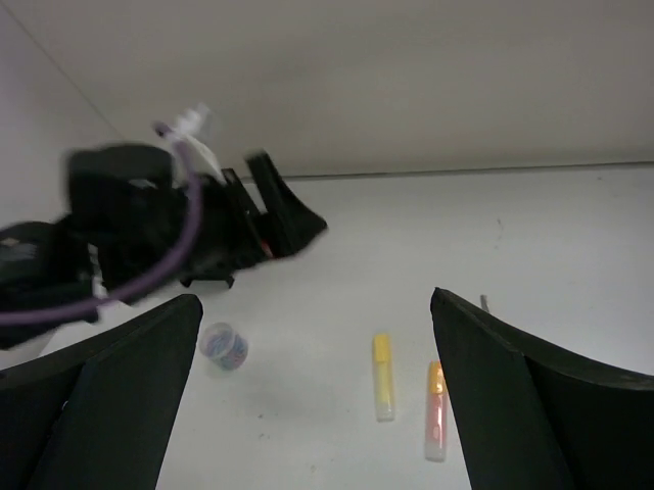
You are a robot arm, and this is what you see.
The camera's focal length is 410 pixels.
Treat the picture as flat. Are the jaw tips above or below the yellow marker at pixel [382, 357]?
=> In the picture, the jaw tips are above the yellow marker at pixel [382, 357].
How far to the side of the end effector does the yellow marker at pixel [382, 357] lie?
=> I'd say 8.1 cm to the right.
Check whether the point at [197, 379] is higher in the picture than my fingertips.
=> No.
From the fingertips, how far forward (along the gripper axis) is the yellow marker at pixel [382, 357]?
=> 16.1 cm in the pointing direction.
